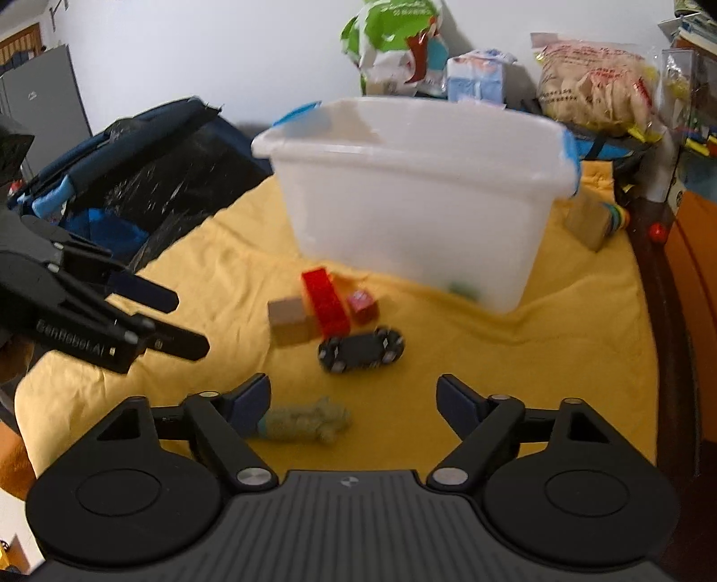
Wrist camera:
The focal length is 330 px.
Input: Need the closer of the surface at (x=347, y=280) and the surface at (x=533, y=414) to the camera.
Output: The surface at (x=533, y=414)
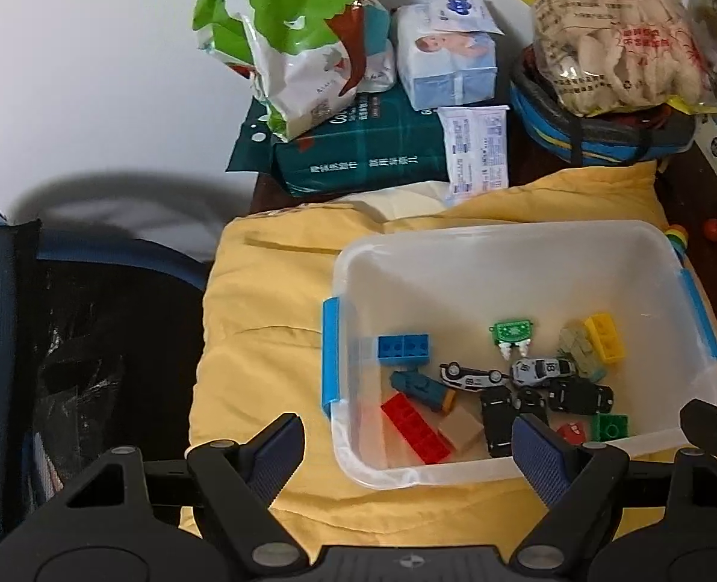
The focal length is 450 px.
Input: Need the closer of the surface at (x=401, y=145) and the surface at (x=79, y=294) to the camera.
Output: The surface at (x=401, y=145)
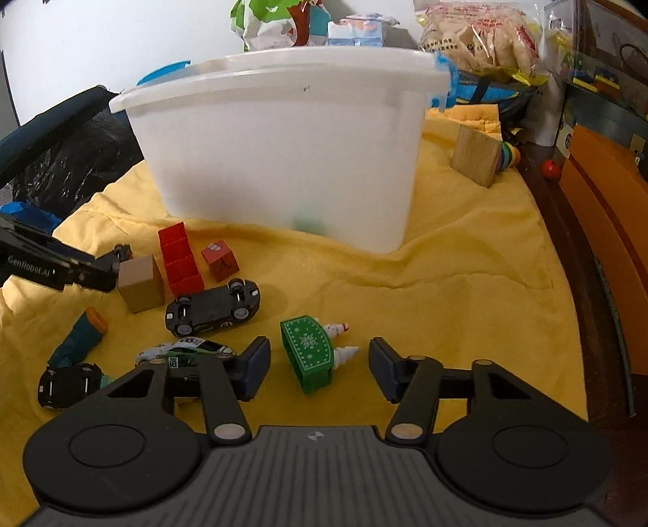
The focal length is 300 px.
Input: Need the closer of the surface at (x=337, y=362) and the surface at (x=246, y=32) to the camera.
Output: The surface at (x=337, y=362)
